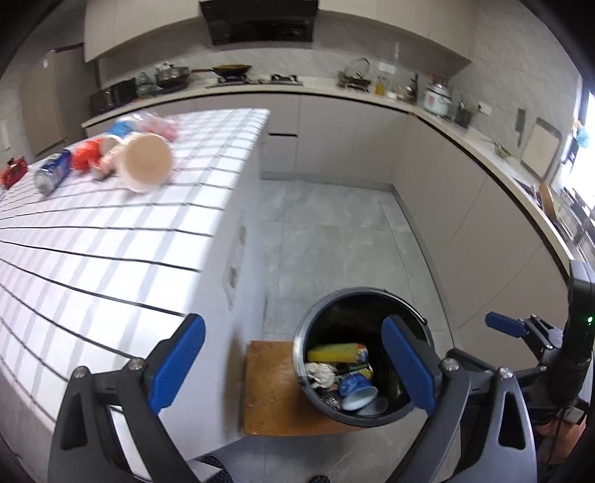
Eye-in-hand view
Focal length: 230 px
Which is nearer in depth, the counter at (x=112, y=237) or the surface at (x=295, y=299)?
counter at (x=112, y=237)

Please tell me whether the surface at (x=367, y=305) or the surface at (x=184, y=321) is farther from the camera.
surface at (x=367, y=305)

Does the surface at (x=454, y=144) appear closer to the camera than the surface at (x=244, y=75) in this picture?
Yes.

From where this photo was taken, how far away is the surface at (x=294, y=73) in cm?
155.0

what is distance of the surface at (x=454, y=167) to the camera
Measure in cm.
95.0

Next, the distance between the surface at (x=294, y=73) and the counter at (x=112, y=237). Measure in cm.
210.9

